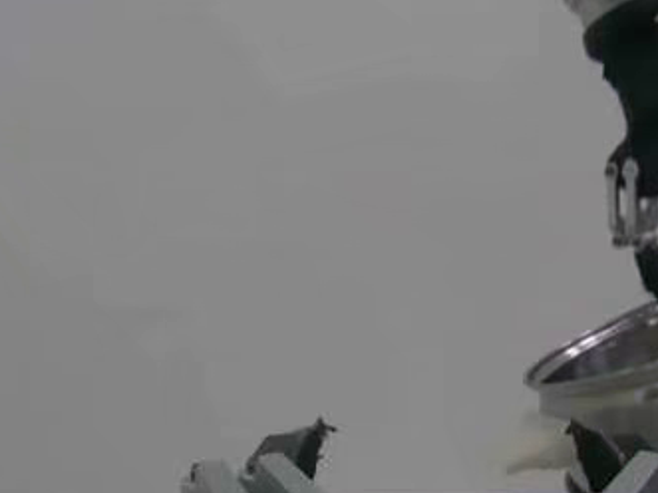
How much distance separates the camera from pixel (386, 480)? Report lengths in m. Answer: 0.678 m
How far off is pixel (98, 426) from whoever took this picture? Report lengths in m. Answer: 0.676 m
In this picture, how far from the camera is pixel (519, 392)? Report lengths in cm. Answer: 69.7 cm
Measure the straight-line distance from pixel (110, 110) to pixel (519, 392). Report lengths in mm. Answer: 529 mm
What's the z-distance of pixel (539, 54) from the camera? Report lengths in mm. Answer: 759 mm
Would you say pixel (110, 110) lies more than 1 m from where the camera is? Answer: no
